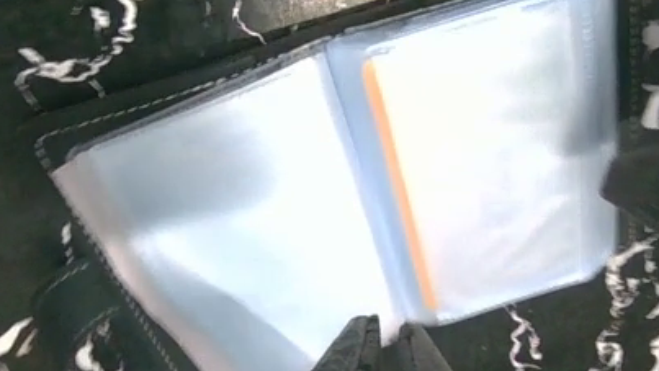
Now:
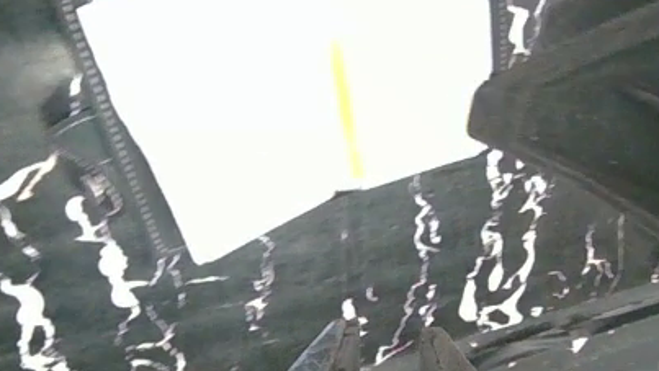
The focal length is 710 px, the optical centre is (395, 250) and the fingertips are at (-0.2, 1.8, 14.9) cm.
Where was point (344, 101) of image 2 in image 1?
[411, 226]
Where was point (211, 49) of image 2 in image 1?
[231, 186]
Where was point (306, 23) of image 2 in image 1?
[357, 143]
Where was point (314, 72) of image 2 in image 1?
[370, 199]
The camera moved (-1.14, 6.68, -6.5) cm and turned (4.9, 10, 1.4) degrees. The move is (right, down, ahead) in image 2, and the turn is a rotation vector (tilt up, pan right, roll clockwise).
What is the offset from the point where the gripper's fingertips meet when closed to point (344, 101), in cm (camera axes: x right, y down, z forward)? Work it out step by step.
Match in image 1: (411, 226)
Lens distortion: small
Without the rotation = (411, 226) rotated by (-4.9, -10, -1.4) degrees = (286, 288)
Disparity in y = 288 - 101 = 187 px
Pixels from centre = 288 - 250 = 38 px
Depth = (focal length * move down - pixels from centre * move ahead) / disparity = (710 * 6.68 - 38 * (-6.5)) / 187 = (4742.8 - (-247)) / 187 = 4989.8 / 187 = 26.7 cm
Right of the camera = (x - centre x) * depth / focal length = (344 - 395) * 26.7 / 710 = -1.9 cm
Down from the camera = (y - centre y) * depth / focal length = (101 - 250) * 26.7 / 710 = -5.6 cm
From the fingertips = (right, down, depth) - fingertips = (-1.9, -5.6, 26.7) - (-0.2, 1.8, 14.9) = (-1.7, -7.4, 11.8) cm
Between the fingers? no
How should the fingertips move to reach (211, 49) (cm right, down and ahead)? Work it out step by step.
Match in image 1: (231, 186)
Lens distortion: small
Without the rotation = (231, 186) rotated by (-4.9, -10, -1.4) degrees = (94, 251)
Disparity in y = 251 - 49 = 202 px
Pixels from centre = 251 - 250 = 1 px
Depth = (focal length * move down - pixels from centre * move ahead) / disparity = (710 * 6.68 - 1 * (-6.5)) / 202 = (4742.8 - (-6.5)) / 202 = 4749.3 / 202 = 23.5 cm
Right of the camera = (x - centre x) * depth / focal length = (211 - 395) * 23.5 / 710 = -6.1 cm
Down from the camera = (y - centre y) * depth / focal length = (49 - 250) * 23.5 / 710 = -6.7 cm
From the fingertips = (right, down, depth) - fingertips = (-6.1, -6.7, 23.5) - (-0.2, 1.8, 14.9) = (-5.9, -8.5, 8.6) cm
Between the fingers? no
